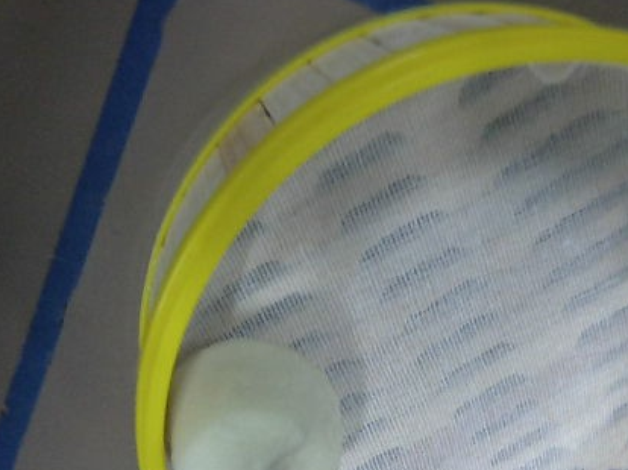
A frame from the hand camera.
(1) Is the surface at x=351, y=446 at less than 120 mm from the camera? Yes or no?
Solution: No.
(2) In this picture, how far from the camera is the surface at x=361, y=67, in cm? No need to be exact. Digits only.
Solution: 17
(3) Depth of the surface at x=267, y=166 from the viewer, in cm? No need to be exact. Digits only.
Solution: 17
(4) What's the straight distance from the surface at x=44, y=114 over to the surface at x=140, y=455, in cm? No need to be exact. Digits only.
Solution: 10
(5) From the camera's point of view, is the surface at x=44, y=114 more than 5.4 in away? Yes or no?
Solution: Yes.
